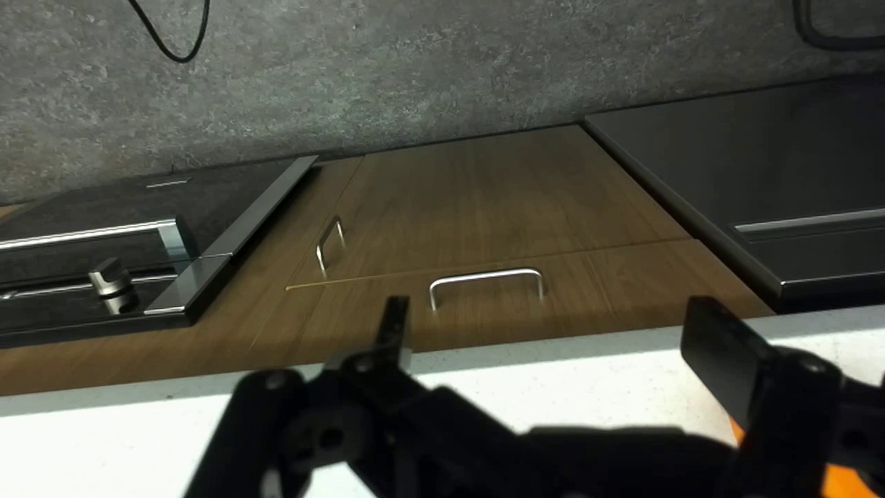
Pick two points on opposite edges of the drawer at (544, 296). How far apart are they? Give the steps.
Real size ≈ 43.8 cm
Edges: (268, 327), (735, 276)
Size in the image = √((735 - 268)² + (327 - 276)²) = 470 px
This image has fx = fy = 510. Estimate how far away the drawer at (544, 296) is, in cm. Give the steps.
Distance from the camera = focal length × real size / size in the image = 510 × 43.8 / 470 = 47.5 cm
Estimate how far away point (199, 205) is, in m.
0.833
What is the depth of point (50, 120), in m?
1.188
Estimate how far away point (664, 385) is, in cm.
37.9
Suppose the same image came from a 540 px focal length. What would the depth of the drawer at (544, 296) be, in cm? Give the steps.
Distance from the camera = focal length × real size / size in the image = 540 × 43.8 / 470 = 50.3 cm
